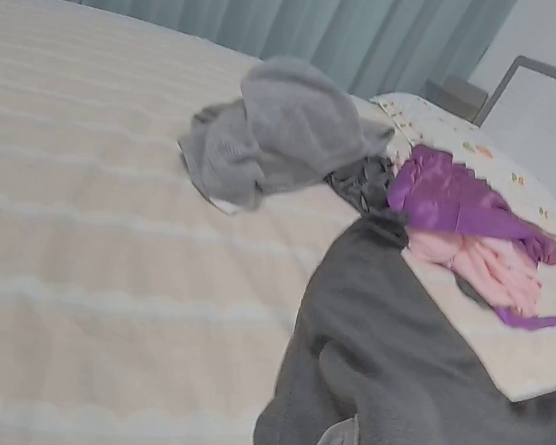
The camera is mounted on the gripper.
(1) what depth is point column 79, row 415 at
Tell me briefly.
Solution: Approximately 14.6cm.
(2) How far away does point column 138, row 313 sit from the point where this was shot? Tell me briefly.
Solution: Looks like 20.5cm.
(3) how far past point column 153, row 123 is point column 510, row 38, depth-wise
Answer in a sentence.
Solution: It's 75.5cm deeper.
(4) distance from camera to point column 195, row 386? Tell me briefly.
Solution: Close to 17.9cm.
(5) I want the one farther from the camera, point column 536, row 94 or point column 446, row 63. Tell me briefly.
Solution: Looks like point column 446, row 63.
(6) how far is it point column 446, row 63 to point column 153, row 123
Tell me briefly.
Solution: approx 152.9cm
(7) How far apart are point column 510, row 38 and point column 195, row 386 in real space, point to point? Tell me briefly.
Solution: Around 169.9cm.
